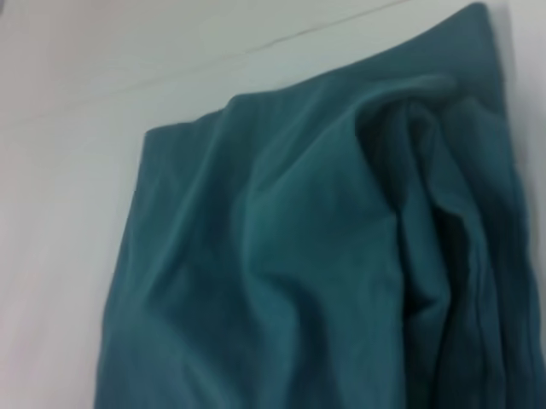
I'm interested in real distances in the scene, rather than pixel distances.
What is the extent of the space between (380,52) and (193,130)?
145mm

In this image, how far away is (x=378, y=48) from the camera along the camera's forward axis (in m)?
0.325

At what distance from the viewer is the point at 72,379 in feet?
1.289

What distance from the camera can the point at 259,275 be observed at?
0.255 metres

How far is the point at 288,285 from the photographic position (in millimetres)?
243

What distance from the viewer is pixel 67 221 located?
18.54 inches

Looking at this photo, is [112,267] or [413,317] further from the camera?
[112,267]

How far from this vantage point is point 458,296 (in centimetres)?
20.8

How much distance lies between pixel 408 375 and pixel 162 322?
0.444 feet

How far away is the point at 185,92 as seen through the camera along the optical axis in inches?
16.96

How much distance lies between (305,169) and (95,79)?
357 millimetres

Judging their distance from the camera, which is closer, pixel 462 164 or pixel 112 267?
pixel 462 164

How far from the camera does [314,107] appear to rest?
321 mm

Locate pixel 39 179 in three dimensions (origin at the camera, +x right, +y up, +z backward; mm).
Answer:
(-241, 28, -529)

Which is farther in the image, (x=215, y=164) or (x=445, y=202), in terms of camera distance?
(x=215, y=164)

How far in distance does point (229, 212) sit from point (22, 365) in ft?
0.848

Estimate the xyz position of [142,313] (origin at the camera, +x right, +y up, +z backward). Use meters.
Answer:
(-0.075, -0.059, -0.289)

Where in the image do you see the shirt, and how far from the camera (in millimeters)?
(299, 256), 243 millimeters
